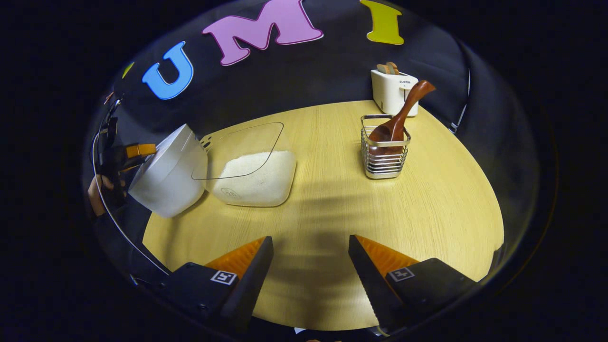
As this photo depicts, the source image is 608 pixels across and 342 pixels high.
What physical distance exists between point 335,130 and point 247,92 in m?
0.38

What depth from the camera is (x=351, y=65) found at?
391 mm

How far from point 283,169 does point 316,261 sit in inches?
7.60

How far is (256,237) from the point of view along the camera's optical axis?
26.3 centimetres

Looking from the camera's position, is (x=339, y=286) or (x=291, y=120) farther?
(x=291, y=120)

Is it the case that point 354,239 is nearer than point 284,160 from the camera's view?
Yes

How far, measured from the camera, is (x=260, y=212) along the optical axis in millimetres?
302

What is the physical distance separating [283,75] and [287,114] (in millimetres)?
191

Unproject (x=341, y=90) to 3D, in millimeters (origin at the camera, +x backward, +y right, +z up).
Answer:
(-494, 141, 377)

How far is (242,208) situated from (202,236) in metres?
0.15

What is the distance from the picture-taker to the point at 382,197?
251 mm

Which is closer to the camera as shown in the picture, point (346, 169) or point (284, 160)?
point (284, 160)

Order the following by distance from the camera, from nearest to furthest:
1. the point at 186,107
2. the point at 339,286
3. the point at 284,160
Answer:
the point at 339,286 < the point at 284,160 < the point at 186,107

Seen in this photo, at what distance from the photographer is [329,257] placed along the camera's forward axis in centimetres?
20.6

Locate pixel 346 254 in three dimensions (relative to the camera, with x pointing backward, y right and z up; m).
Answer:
(-0.203, 0.064, -0.139)

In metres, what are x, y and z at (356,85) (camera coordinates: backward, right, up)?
(-0.470, 0.197, 0.394)

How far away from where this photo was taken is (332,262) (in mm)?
199

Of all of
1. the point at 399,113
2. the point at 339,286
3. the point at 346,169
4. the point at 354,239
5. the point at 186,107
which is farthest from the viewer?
the point at 186,107

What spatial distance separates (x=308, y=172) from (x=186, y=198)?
349 mm

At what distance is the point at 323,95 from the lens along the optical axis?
1.714ft

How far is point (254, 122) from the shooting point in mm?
598

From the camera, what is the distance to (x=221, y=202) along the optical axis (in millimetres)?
353

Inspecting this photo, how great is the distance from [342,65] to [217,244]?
2.328 feet
